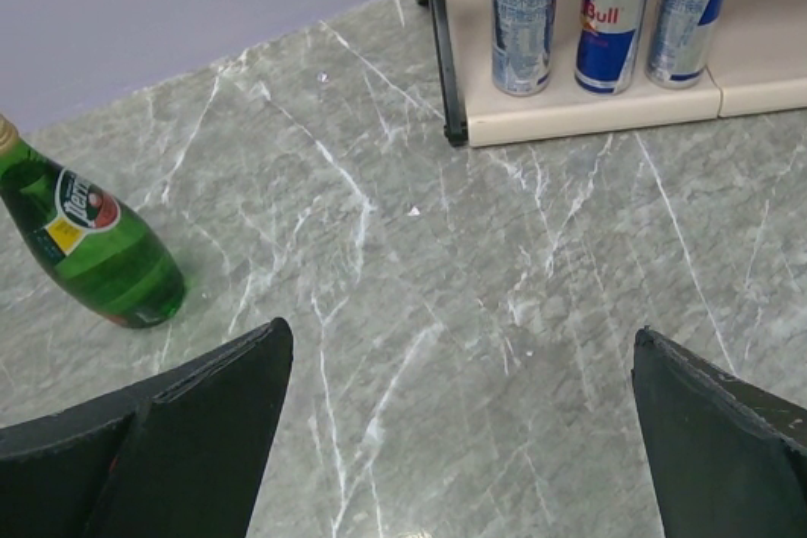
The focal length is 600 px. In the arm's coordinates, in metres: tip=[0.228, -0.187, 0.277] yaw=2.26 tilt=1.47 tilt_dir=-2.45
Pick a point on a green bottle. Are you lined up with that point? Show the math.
Green bottle: at (82, 234)
Where the gripper would land if lowered vertically: (481, 533)
Error right in the picture: about -0.247 m
Error up in the picture: about 0.149 m
Picture right, in the arm's axes = (cos(yaw), sin(yaw)) = (cos(2.26), sin(2.26)) = (-0.636, 0.772)
Picture up, in the arm's axes = (-sin(yaw), cos(yaw)) = (-0.772, -0.636)
Move = error right * picture right + error up * picture up = -0.247 * (-0.636, 0.772) + 0.149 * (-0.772, -0.636) = (0.042, -0.285) m
Target = tip + move = (0.228, -0.187) + (0.042, -0.285) = (0.270, -0.472) m
Length of the move = sqrt(0.042^2 + (-0.285)^2) = 0.288 m
Lined up (within 0.02 m)? 0.288 >= 0.02, so no
